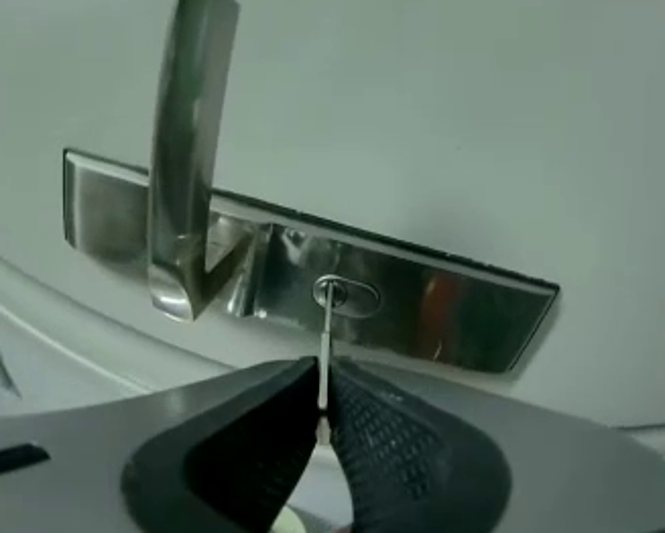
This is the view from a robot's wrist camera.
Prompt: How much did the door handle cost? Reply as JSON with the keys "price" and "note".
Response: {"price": null, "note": "The photo can't show what the handle cost."}

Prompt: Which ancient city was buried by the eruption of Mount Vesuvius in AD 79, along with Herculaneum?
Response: Pompeii

Prompt: What's the distance to the keyhole located at (x=334, y=289) from the camera position (centimeters)?
Response: The camera sees the keyhole located at (x=334, y=289) at a depth of 16.9 cm.

Prompt: The lever handle located at (x=190, y=133) — depth (centimeters)?
Response: The distance from the camera to the lever handle located at (x=190, y=133) is 8.7 cm.

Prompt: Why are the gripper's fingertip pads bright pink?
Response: They're black, not pink.

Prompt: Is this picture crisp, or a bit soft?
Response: It's a bit soft, with a dull greenish cast.

